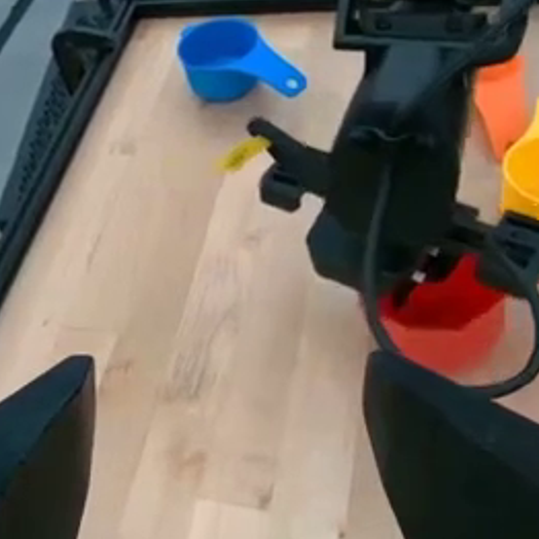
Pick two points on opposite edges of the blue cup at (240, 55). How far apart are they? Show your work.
True size ≈ 7.5 cm
Endpoints: (237, 19), (244, 95)
Size in pixels = √((244 − 237)² + (95 − 19)²) = 76 px
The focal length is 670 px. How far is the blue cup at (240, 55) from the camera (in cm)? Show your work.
Depth = focal length × true size ÷ size in pixels = 670 × 7.5 ÷ 76 = 66.1 cm
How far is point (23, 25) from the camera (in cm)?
260.2
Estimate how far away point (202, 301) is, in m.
0.531
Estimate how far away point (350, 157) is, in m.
0.304
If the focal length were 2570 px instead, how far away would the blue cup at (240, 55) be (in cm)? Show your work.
Depth = focal length × true size ÷ size in pixels = 2570 × 7.5 ÷ 76 = 253.6 cm
